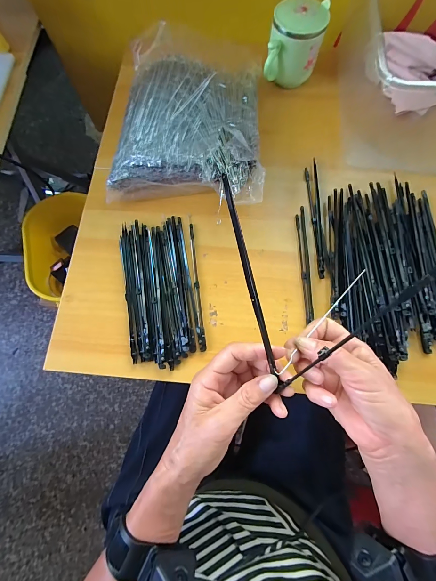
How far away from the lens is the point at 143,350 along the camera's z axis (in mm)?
321

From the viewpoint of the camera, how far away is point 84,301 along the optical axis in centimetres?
35.0

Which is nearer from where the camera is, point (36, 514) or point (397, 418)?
point (397, 418)

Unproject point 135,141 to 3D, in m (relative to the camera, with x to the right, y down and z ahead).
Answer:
(-0.109, -0.197, 0.350)

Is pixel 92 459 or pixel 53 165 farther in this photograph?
pixel 53 165

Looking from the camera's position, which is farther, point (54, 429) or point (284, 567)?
point (54, 429)

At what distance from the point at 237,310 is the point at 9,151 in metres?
0.69

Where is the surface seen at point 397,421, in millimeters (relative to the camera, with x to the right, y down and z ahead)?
(138, 101, 204)

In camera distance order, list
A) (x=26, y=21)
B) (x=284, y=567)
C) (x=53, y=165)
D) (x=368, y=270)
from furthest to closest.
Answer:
(x=53, y=165) > (x=26, y=21) > (x=368, y=270) > (x=284, y=567)

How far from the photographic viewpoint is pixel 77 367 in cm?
32.6

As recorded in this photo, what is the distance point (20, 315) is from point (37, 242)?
0.47m

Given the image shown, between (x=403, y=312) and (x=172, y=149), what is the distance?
0.35 m

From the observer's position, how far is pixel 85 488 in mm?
732

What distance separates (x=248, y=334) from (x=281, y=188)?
8.70 inches

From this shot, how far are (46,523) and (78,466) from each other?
0.15m

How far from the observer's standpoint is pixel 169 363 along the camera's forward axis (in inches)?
12.60

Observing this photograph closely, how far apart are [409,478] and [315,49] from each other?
54.2 cm

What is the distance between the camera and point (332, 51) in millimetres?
460

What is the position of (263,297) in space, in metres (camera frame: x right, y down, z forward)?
(0.060, 0.010, 0.349)

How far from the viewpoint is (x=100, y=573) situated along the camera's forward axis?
9.38 inches

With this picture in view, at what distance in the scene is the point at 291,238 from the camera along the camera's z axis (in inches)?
14.48

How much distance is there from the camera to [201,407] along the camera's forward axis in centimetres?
23.2

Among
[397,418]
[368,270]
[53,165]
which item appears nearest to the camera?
[397,418]
